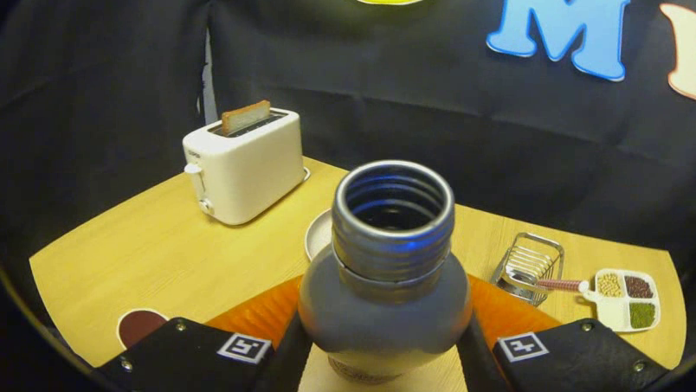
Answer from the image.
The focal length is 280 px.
In this image, the depth of the bottle seen at (384, 290) is roughly 7.8 cm.
Depth comparison of the table seen at (174, 256) and the spot at (413, 258): the farther is the table seen at (174, 256).
The segment joining the spot at (537, 256) and the spot at (187, 259) has a length of 51.9 cm.
As far as I can tell, the spot at (570, 268) is 33.9 cm from the camera.
Seen from the camera, the spot at (468, 68) lies at a depth of 47.8 cm.
The distance between the camera and the spot at (187, 259) comes out to 38.5 cm.
From where the picture was taken, the spot at (537, 256) is about 33.2 cm away.
